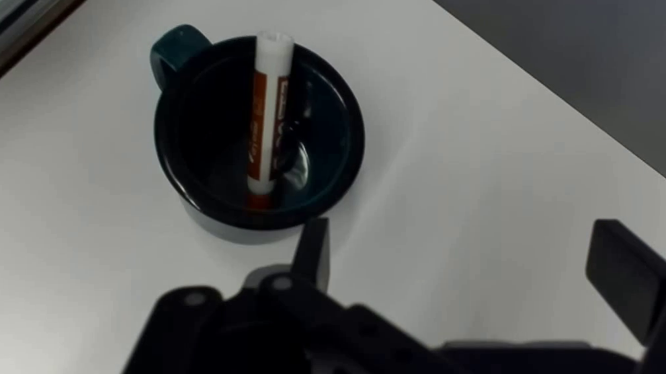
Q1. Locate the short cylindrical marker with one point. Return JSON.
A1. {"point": [267, 119]}

